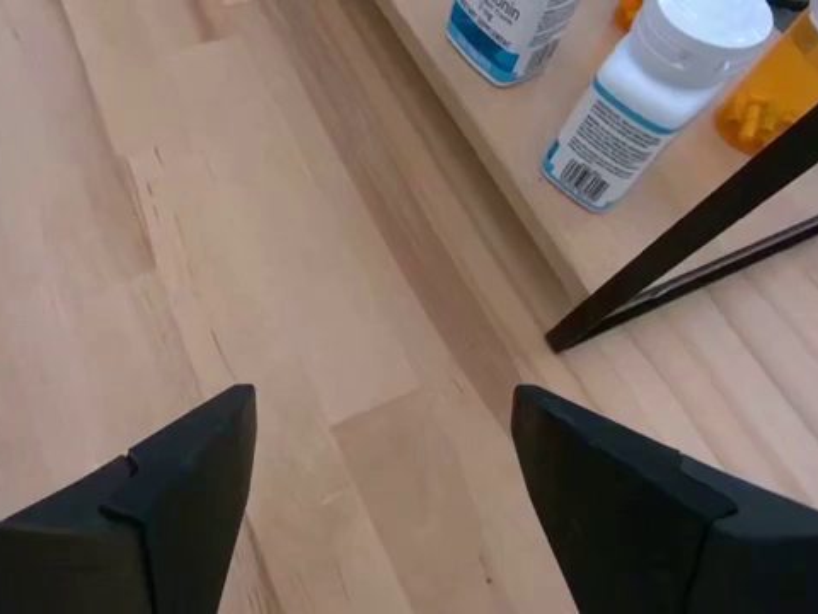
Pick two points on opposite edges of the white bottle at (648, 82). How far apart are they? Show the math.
Actual size ≈ 3.6 cm
Opposite edges: (615, 50), (687, 120)
Size in pixels = √((687 - 615)² + (120 - 50)²) = 100 px
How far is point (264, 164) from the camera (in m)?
0.302
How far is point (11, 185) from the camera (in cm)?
28.6
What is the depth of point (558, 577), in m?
0.227
